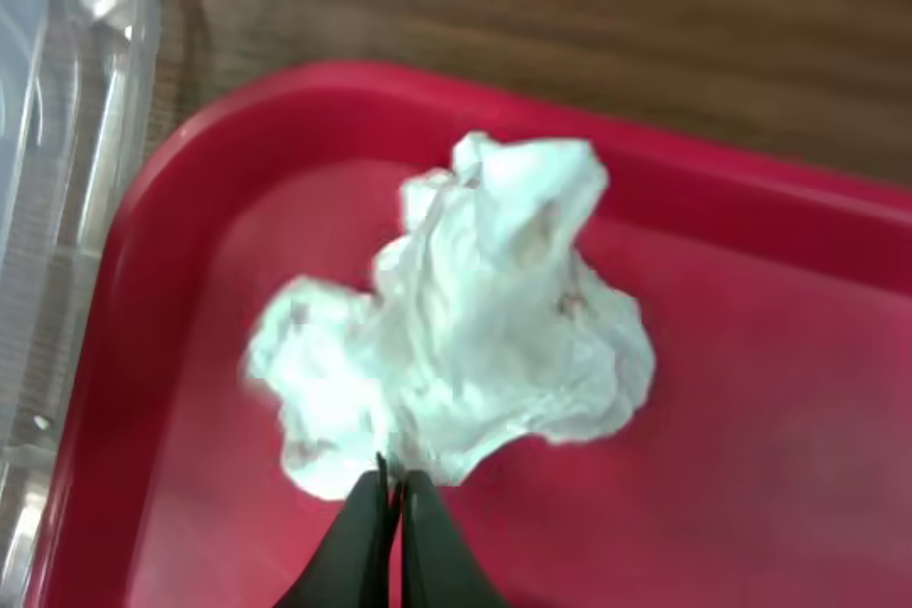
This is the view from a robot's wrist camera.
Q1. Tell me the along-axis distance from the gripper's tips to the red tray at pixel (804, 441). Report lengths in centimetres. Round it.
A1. 2

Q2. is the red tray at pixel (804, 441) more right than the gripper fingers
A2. Yes.

